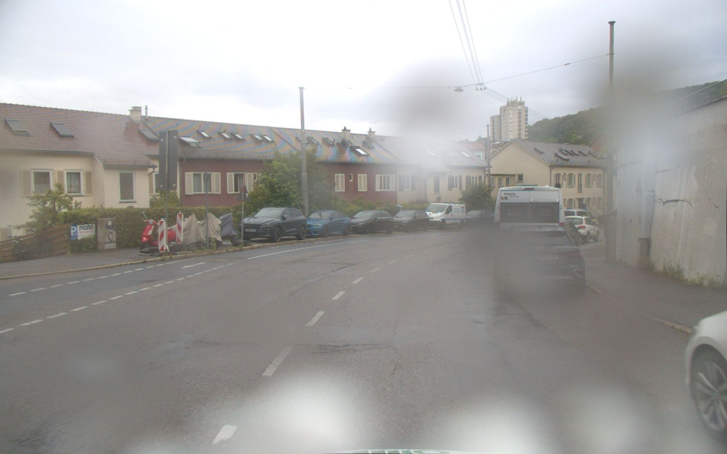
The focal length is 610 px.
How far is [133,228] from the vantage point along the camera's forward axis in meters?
24.1

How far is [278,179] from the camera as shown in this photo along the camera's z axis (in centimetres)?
3837

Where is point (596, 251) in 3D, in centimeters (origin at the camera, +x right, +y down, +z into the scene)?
(1088, 126, 2931)

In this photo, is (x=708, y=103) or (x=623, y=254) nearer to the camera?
(x=708, y=103)

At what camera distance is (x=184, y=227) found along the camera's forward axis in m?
21.9

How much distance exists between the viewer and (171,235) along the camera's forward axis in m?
22.5

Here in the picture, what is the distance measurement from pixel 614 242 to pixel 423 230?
24.4m

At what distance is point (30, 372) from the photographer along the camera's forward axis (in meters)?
6.13

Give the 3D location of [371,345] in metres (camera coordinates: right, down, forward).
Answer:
(0.02, 1.48, 7.76)

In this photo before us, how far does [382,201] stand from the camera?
4749cm

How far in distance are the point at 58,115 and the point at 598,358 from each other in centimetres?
3902

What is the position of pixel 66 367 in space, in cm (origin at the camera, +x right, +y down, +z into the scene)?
(-315, 142, 635)

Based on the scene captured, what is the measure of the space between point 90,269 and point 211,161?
86.4 feet

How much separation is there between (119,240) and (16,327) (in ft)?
52.0

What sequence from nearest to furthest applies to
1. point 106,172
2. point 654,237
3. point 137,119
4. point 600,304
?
point 600,304 < point 654,237 < point 106,172 < point 137,119

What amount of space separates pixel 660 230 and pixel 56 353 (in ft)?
50.4

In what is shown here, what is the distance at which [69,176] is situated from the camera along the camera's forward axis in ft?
117

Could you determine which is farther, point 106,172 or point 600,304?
point 106,172

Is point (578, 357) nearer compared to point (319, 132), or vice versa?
point (578, 357)

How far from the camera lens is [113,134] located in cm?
3991

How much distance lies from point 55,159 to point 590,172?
61126 millimetres

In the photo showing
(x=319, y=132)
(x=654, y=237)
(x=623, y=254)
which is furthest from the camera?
(x=319, y=132)

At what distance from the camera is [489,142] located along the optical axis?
6028 centimetres
